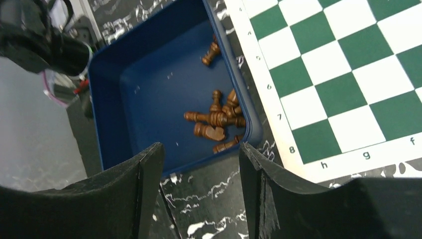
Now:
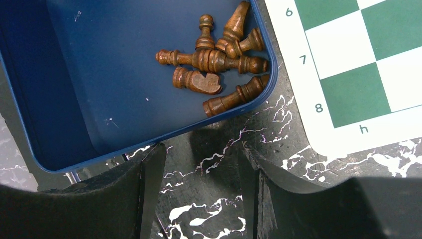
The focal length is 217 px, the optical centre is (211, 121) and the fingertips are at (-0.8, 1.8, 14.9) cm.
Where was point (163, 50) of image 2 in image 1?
[189, 111]
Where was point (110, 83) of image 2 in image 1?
[153, 133]
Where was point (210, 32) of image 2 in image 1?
[218, 101]
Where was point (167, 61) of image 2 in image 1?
[191, 119]
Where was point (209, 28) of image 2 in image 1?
[218, 98]
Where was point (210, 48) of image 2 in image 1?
[218, 111]
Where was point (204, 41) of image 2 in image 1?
[214, 107]
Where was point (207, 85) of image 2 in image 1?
[216, 135]
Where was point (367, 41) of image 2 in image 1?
[320, 104]
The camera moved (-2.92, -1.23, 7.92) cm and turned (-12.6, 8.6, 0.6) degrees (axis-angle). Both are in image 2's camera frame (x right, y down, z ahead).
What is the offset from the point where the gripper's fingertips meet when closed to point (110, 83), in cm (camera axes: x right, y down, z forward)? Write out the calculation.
Match in image 1: (153, 133)
Lens distortion: small
Without the rotation = (153, 133) rotated by (12.6, -8.6, -0.6) degrees = (115, 85)
Shift in x = 115 - 110 = 5 px, too small to triangulate
Estimated depth ≈ 20.3 cm
Right of the camera = (x - centre x) × depth / focal length = (110 - 211) × 20.3 / 217 = -9.4 cm
Down from the camera = (y - centre y) × depth / focal length = (83 - 121) × 20.3 / 217 = -3.6 cm
From the fingertips = (right, down, depth) - fingertips = (-9.4, -3.6, 20.3) - (-0.8, 1.8, 14.9) = (-8.6, -5.4, 5.4) cm
If I closed now, would that point be between the fingertips? no
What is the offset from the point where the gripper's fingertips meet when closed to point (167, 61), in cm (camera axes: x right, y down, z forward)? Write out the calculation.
Match in image 1: (191, 119)
Lens distortion: small
Without the rotation = (191, 119) rotated by (12.6, -8.6, -0.6) degrees = (156, 70)
Shift in x = 156 - 167 = -11 px
Pixels from centre = 156 - 211 = -55 px
Depth = (focal length × move right - pixels from centre × move ahead) / shift = (217 × (-2.92) - (-55) × 7.92) / (-11) = (-633.64 - (-435.6)) / (-11) = -198.04 / (-11) = 18.0 cm
Right of the camera = (x - centre x) × depth / focal length = (167 - 211) × 18.0 / 217 = -3.6 cm
Down from the camera = (y - centre y) × depth / focal length = (61 - 121) × 18.0 / 217 = -5.0 cm
From the fingertips = (right, down, depth) - fingertips = (-3.6, -5.0, 18.0) - (-0.8, 1.8, 14.9) = (-2.8, -6.8, 3.1) cm
If I closed now, would that point be between the fingertips? no
